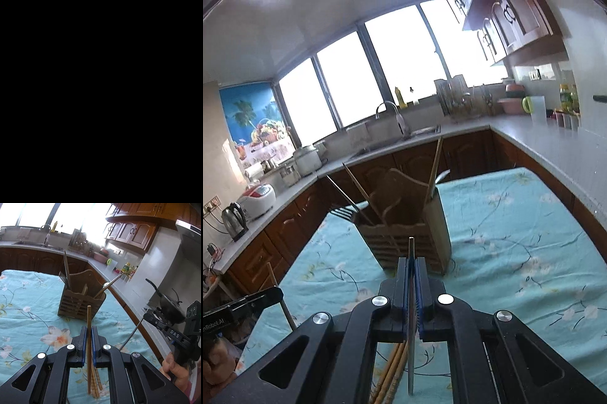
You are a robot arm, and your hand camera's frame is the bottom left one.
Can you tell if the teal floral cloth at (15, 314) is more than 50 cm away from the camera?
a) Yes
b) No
b) No
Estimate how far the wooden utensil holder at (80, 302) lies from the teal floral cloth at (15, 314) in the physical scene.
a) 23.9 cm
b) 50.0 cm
a) 23.9 cm
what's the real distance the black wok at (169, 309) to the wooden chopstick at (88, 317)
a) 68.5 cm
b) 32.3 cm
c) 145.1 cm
a) 68.5 cm
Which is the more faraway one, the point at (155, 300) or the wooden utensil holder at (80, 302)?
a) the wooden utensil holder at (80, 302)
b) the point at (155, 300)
b) the point at (155, 300)
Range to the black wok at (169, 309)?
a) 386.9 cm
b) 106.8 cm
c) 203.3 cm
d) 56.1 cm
d) 56.1 cm
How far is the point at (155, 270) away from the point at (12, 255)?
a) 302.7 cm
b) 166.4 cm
b) 166.4 cm
